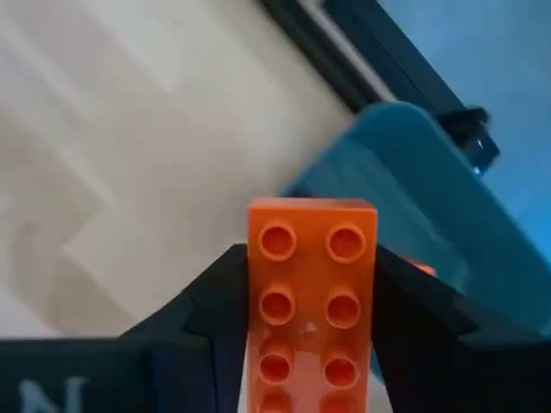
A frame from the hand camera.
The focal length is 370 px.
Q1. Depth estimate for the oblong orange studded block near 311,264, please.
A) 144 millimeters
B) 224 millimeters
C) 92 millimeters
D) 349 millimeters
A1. C

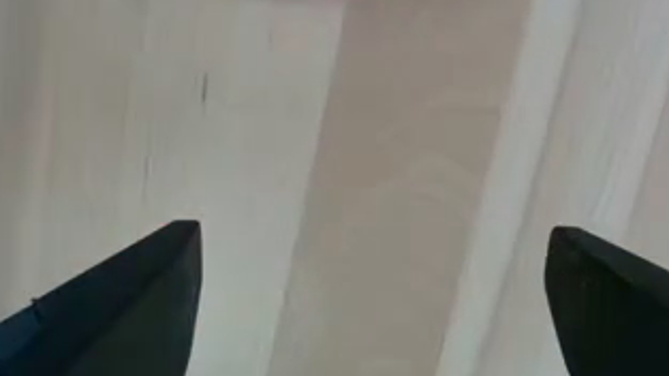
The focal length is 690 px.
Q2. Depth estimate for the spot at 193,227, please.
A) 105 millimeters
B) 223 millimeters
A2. A

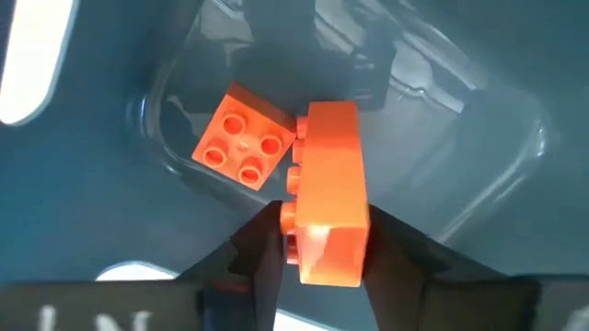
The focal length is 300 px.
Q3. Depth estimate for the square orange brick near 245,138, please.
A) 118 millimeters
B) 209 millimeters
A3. A

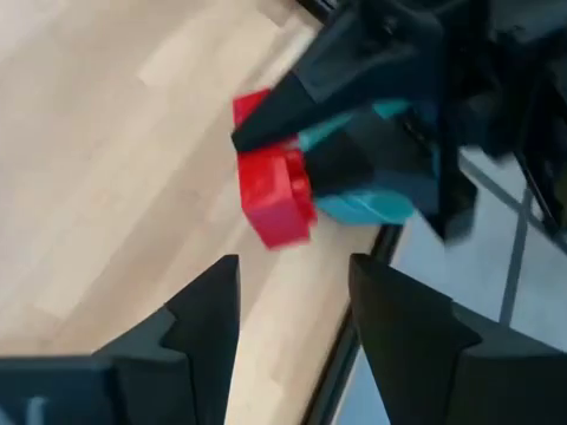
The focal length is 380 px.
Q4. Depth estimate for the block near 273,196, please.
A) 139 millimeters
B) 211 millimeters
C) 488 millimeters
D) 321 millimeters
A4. A

